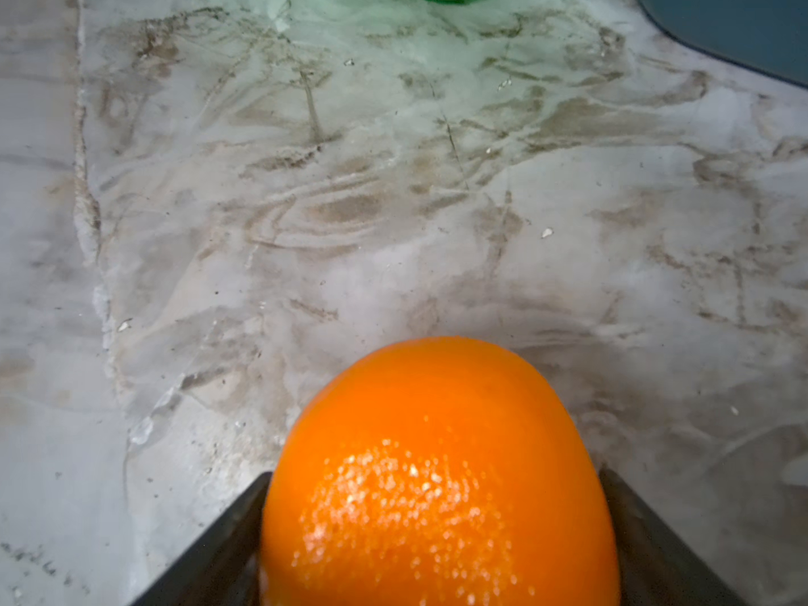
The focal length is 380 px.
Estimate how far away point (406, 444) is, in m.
0.070
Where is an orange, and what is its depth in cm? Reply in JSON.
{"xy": [436, 506], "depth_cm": 6.6}
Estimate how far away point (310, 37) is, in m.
0.161
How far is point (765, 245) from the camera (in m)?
0.128
